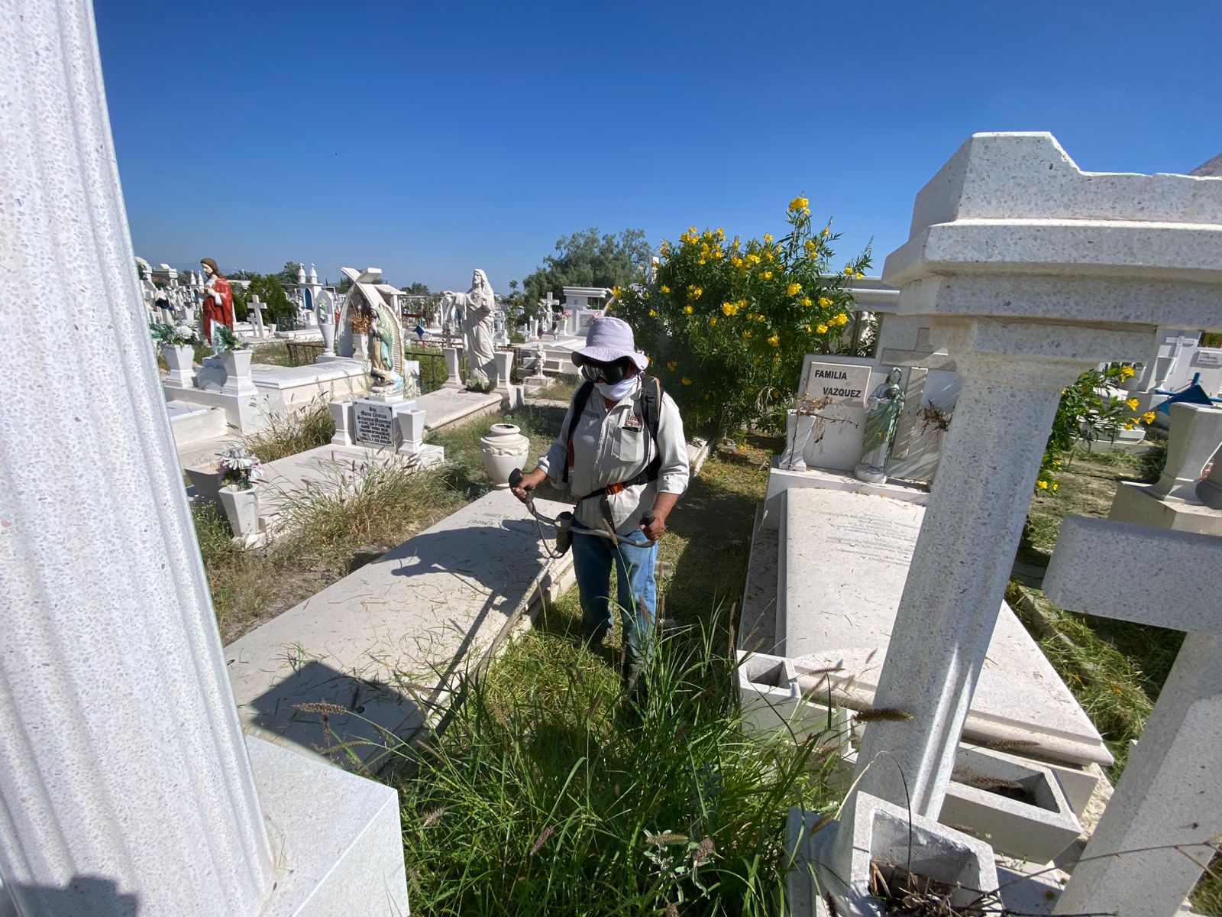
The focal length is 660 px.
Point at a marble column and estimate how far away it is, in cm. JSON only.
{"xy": [968, 542], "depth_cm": 160.0}
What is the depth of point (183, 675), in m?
1.30
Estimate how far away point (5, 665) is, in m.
1.18
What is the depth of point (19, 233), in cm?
109.9
